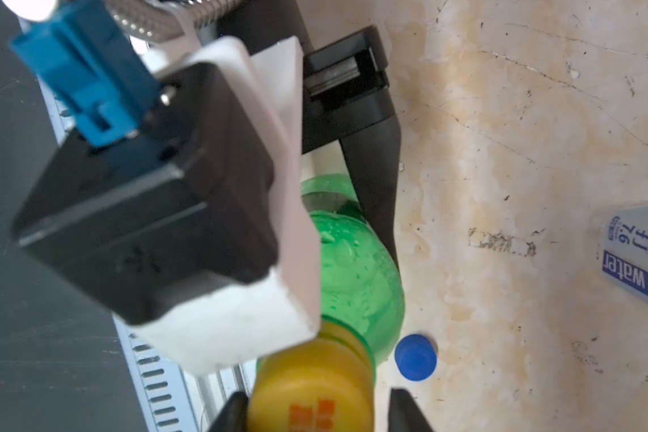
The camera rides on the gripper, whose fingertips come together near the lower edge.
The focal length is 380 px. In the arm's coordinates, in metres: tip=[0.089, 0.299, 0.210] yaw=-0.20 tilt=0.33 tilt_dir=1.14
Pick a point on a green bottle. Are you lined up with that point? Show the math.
Green bottle: at (356, 280)
Going straight down, the gripper lands at: (323, 419)
Error right in the image ≈ 0.013 m
Error up in the image ≈ 0.023 m
Image right, in the arm's axes = (cos(yaw), sin(yaw)) = (cos(-0.20), sin(-0.20)) = (0.980, -0.199)
Image up, in the arm's axes = (-sin(yaw), cos(yaw)) = (0.199, 0.980)
Move = error right × image right + error up × image up = 0.013 × (0.980, -0.199) + 0.023 × (0.199, 0.980) = (0.017, 0.020) m
Goal = tip + move = (0.089, 0.299) + (0.017, 0.020) = (0.106, 0.319) m
Distance to move = √(0.017² + 0.020²) = 0.026 m
Lined up (within 0.02 m)? 0.026 ≥ 0.02, so no
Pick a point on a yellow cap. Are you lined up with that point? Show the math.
Yellow cap: at (309, 427)
Going straight down, the gripper lands at: (323, 419)
Error right in the image ≈ -0.004 m
Error up in the image ≈ 0.004 m
Image right, in the arm's axes = (cos(yaw), sin(yaw)) = (cos(-0.20), sin(-0.20)) = (0.980, -0.199)
Image up, in the arm's axes = (-sin(yaw), cos(yaw)) = (0.199, 0.980)
Move = error right × image right + error up × image up = -0.004 × (0.980, -0.199) + 0.004 × (0.199, 0.980) = (-0.003, 0.005) m
Goal = tip + move = (0.089, 0.299) + (-0.003, 0.005) = (0.086, 0.304) m
Distance to move = √((-0.003)² + 0.005²) = 0.006 m
Lined up (within 0.02 m)? 0.006 < 0.02, so yes
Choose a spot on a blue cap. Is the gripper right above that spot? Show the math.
Blue cap: at (415, 356)
Going straight down, the gripper lands at: (323, 419)
Error right in the image ≈ 0.090 m
Error up in the image ≈ -0.094 m (measured in the arm's xy plane; from this camera angle, the point appears above the landing spot)
Image right, in the arm's axes = (cos(yaw), sin(yaw)) = (cos(-0.20), sin(-0.20)) = (0.980, -0.199)
Image up, in the arm's axes = (-sin(yaw), cos(yaw)) = (0.199, 0.980)
Move = error right × image right + error up × image up = 0.090 × (0.980, -0.199) + (-0.094) × (0.199, 0.980) = (0.069, -0.110) m
Goal = tip + move = (0.089, 0.299) + (0.069, -0.110) = (0.158, 0.189) m
Distance to move = √(0.069² + (-0.110)²) = 0.130 m
Lined up (within 0.02 m)? 0.130 ≥ 0.02, so no
